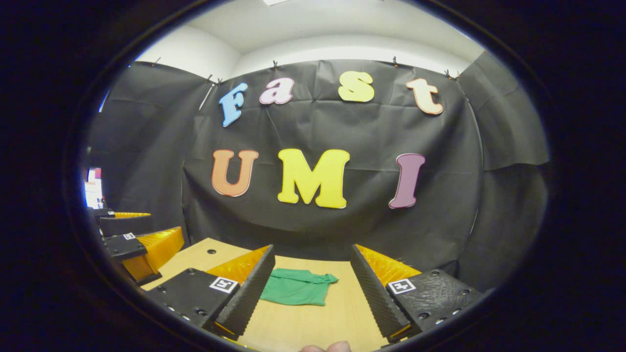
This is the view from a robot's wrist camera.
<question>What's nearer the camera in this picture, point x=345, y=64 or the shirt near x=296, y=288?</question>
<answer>the shirt near x=296, y=288</answer>
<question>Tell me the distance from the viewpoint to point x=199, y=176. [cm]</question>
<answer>82 cm</answer>
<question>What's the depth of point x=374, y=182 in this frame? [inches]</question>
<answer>27 in</answer>
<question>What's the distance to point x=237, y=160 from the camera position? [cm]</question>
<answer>82 cm</answer>
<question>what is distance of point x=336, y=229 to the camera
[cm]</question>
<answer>75 cm</answer>
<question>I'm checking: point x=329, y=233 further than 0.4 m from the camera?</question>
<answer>yes</answer>
